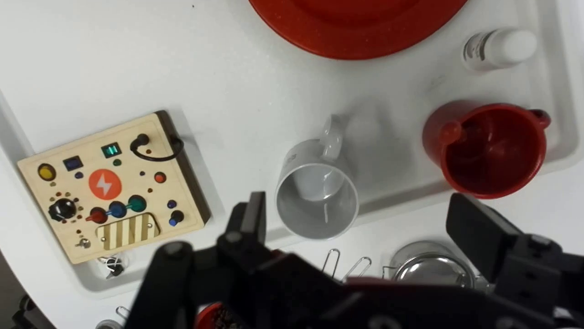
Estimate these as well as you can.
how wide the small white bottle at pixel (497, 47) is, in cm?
roughly 3.6 centimetres
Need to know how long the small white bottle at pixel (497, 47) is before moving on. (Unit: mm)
roughly 74 millimetres
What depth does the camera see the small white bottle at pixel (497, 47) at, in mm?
roughly 297 millimetres
